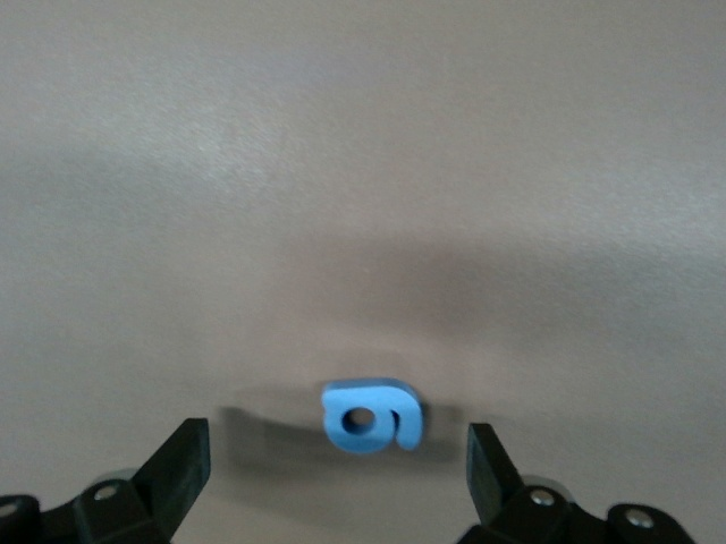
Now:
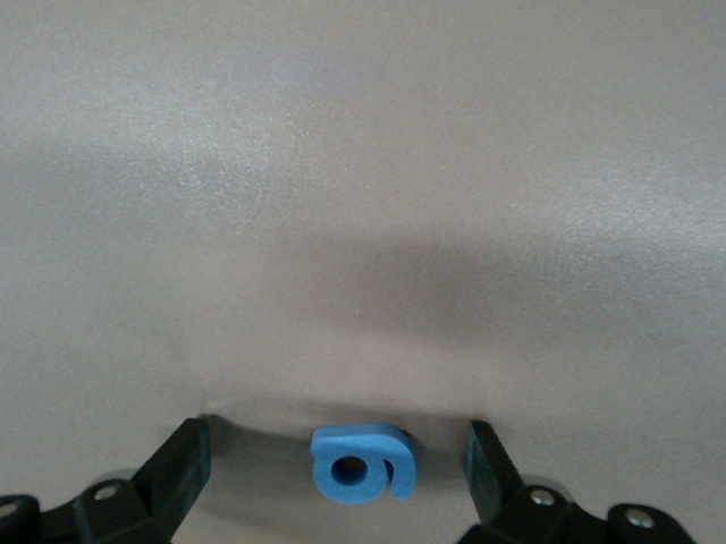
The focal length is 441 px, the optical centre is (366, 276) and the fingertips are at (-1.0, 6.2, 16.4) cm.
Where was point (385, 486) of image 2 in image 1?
[392, 436]
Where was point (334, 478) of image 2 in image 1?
[343, 428]
